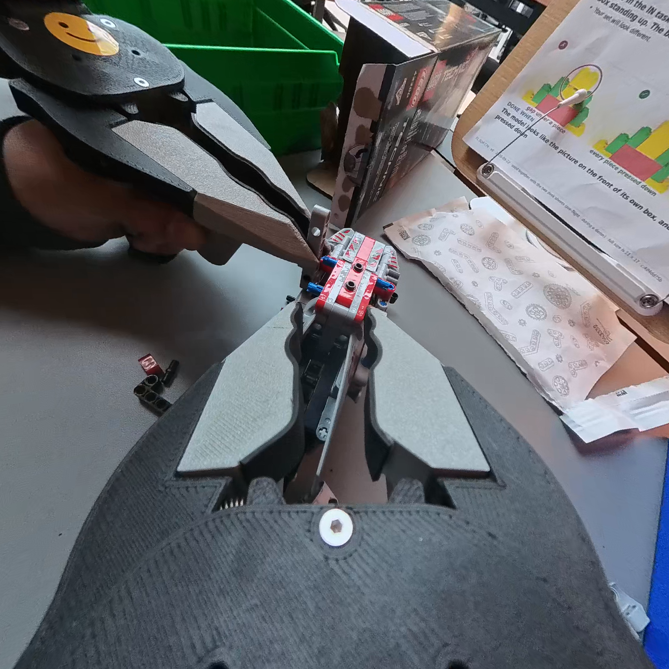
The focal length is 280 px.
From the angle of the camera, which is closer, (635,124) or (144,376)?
(144,376)

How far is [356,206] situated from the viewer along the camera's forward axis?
11.09 inches

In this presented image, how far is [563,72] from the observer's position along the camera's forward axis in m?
0.268

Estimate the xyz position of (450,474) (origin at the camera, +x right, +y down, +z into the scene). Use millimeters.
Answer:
(26, 31, 63)

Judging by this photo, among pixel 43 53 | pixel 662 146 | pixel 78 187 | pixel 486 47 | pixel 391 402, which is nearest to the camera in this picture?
pixel 391 402

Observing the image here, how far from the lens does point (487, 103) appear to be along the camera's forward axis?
0.993ft

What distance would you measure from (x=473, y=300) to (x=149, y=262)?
0.979ft

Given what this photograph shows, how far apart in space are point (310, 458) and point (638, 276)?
32.4 centimetres

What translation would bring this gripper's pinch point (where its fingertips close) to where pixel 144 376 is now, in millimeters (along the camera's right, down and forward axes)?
(-125, 41, 32)

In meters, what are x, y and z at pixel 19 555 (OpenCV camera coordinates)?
(-0.148, 0.104, 0.132)

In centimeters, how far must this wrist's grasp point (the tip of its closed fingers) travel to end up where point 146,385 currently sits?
12.8

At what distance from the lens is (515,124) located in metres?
0.291

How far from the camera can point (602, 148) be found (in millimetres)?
259

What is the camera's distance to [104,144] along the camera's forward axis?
11.2 centimetres

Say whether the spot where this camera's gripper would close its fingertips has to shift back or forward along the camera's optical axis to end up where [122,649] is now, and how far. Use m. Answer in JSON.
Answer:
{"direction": "back", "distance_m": 0.115}

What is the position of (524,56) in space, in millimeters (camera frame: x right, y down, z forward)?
(191, -280, 282)

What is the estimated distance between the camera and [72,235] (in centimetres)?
17.1

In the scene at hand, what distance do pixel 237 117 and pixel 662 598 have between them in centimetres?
40.0

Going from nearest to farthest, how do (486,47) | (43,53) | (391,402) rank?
(391,402), (43,53), (486,47)

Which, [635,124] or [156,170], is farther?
[635,124]

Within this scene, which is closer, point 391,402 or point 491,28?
point 391,402

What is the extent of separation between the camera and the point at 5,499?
0.140 meters

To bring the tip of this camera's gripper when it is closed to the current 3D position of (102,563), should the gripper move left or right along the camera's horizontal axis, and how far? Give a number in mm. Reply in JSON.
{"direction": "left", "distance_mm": 39}

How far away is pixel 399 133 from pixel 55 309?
321 millimetres

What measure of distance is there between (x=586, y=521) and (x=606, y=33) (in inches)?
16.17

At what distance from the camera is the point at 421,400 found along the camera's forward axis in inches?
3.18

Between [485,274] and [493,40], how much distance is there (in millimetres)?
337
